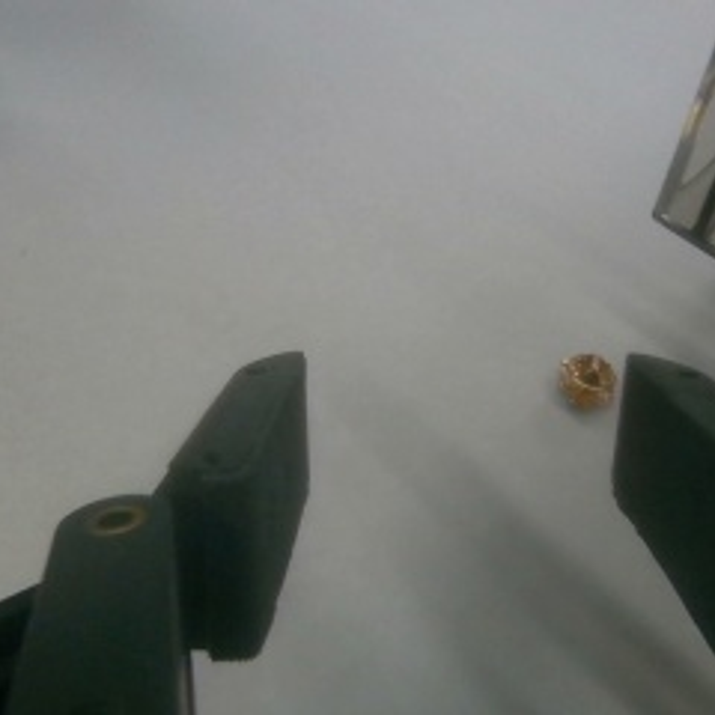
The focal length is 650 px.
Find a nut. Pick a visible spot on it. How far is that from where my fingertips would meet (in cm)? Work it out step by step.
Where the fingertips would meet: at (455, 395), depth ≈ 11.2 cm
Nut: at (588, 376), depth ≈ 15.3 cm
Ahead = object depth − fingertip depth = 15.3 − 11.2 = 4.1 cm
Right of the fingertips ≈ 3.5 cm
Down from the fingertips ≈ -0.2 cm
Straight-line distance = √(ahead² + right² + down²) = √(4.1² + 3.5² + (-0.2)²) = 5.4 cm
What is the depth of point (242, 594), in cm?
6.5
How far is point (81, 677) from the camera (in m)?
0.046
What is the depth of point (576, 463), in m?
0.144
